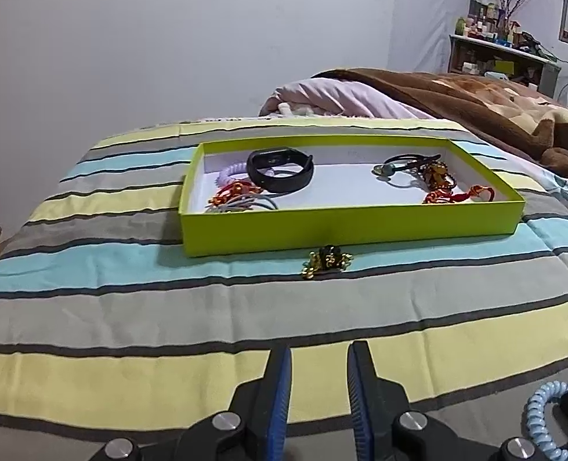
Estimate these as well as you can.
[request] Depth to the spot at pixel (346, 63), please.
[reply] 1660 mm
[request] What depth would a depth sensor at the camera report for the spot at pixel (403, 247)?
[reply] 253 mm
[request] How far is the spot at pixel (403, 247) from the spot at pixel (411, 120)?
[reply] 354 mm
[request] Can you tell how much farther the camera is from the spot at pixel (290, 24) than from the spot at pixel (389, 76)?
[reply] 603 mm
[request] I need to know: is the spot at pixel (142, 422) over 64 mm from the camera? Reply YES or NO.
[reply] YES
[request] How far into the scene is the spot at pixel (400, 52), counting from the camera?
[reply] 1854 mm
